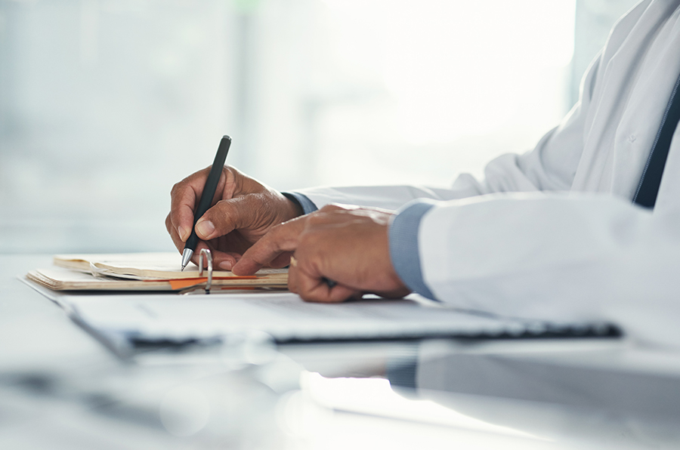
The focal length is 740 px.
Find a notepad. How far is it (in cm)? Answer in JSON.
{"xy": [144, 273], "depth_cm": 58.0}
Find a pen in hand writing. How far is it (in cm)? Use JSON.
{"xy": [206, 197], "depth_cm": 70.6}
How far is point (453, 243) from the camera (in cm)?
46.5
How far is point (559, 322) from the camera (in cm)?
44.6
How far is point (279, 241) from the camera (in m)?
0.579
